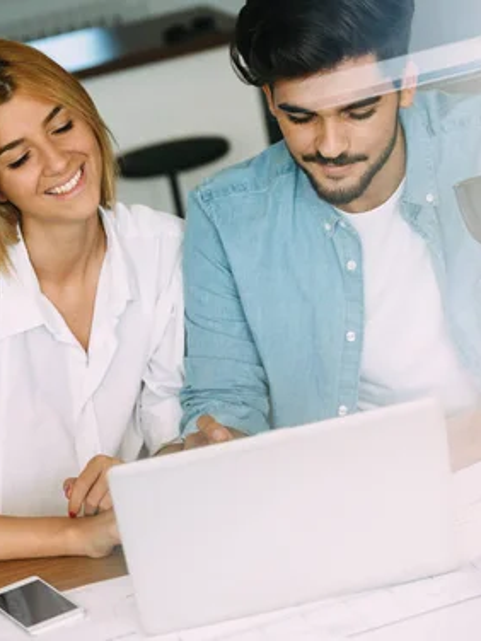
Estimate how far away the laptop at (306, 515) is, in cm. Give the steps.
Opposite edges: (124, 552), (451, 482)
Real span ≈ 28.6 cm
Span in pixels = sqrt((451 - 124)^2 + (552 - 482)^2) = 334 px
Focal length ≈ 1400 px
Depth = focal length * real span / span in pixels = 1400 * 28.6 / 334 = 119.9 cm
